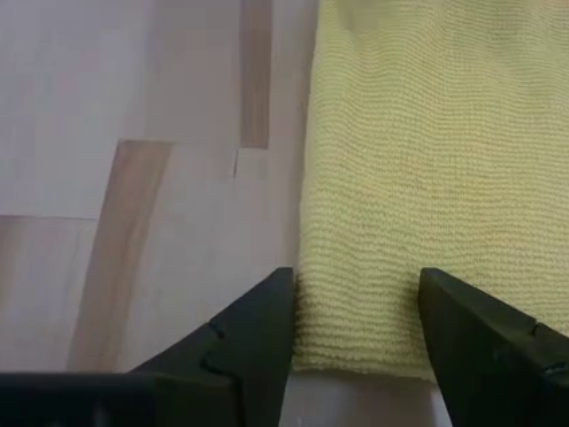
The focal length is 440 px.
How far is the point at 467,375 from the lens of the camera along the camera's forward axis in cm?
7.7

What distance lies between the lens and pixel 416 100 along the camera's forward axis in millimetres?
132

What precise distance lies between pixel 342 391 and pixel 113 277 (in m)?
0.061

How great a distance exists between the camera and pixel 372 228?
0.111 meters

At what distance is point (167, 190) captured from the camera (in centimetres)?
12.3

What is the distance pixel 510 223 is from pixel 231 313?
0.273 ft

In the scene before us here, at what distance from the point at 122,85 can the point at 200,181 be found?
0.044 meters

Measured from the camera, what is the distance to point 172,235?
0.116 metres

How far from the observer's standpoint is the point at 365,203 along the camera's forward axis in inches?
4.49

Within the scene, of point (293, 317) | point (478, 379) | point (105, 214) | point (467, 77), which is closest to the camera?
point (478, 379)

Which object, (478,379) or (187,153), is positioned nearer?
(478,379)

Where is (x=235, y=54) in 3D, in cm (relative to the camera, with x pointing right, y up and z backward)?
(-1.7, 5.5, -15.0)

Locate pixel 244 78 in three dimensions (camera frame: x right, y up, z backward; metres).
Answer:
(-0.013, 0.045, -0.146)

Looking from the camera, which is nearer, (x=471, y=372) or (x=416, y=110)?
(x=471, y=372)

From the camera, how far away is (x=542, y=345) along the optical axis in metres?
0.064

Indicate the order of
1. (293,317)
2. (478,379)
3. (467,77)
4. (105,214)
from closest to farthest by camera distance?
(478,379) < (293,317) < (105,214) < (467,77)

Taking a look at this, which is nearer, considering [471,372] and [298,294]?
[471,372]

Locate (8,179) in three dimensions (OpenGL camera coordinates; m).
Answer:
(-0.073, 0.009, -0.120)

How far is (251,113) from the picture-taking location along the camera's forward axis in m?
0.139

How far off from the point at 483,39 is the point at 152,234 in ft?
0.421

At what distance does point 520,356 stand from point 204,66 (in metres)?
0.126

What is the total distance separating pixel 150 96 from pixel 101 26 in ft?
0.118

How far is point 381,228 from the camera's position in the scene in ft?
0.367
